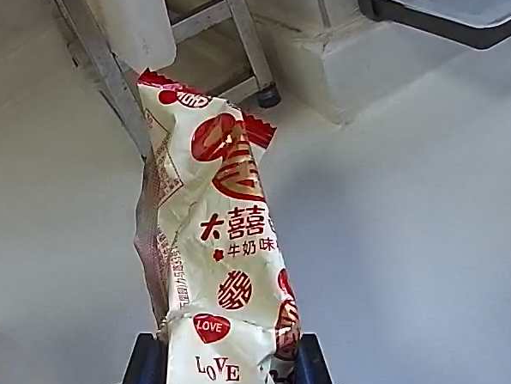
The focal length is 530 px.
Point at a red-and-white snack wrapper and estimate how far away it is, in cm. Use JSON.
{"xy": [205, 229], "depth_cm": 13.1}
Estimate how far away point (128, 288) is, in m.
0.22
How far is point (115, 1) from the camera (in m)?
0.18
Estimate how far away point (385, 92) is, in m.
0.25
